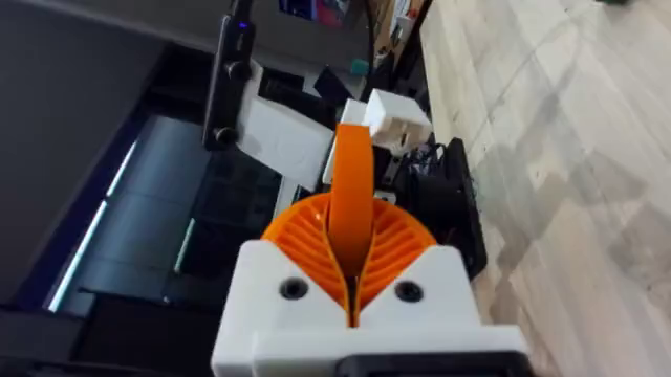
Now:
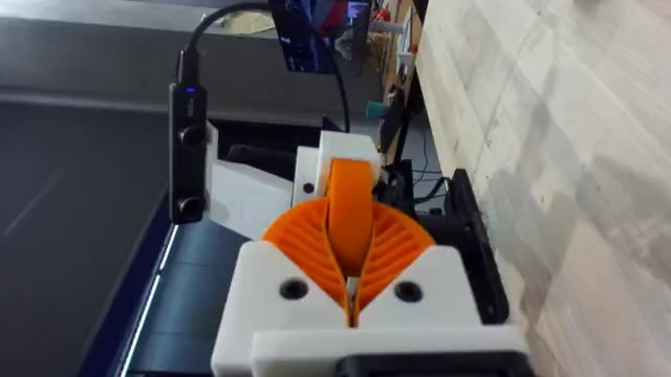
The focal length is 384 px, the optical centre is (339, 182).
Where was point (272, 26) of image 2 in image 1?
out of view
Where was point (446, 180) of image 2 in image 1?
[441, 146]
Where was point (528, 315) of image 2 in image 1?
[504, 268]
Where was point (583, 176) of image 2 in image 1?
[580, 160]
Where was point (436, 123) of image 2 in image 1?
[436, 92]
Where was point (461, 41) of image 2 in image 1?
[478, 19]
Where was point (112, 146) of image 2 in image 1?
[70, 55]
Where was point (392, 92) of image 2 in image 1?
[382, 54]
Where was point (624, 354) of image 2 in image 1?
[586, 300]
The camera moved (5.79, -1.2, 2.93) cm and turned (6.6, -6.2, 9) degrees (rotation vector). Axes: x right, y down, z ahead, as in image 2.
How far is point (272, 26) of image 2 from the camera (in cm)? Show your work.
Match in image 1: out of view, so can't triangulate
Depth ≈ 302.9 cm
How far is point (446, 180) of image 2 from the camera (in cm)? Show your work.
Match in image 1: (441, 146)
Lens distortion: small
With the camera's turn undone = (441, 146) rotated by (-6.6, 6.2, -9) degrees = (482, 170)
Shift in x = 482 - 446 = 36 px
Pixels from centre = 482 - 339 = 143 px
Depth = (focal length * move right - pixels from centre * move ahead) / shift = (384 * 5.79 - 143 * 2.93) / 36 = (2223.36 - 418.99) / 36 = 1804.37 / 36 = 50.1 cm
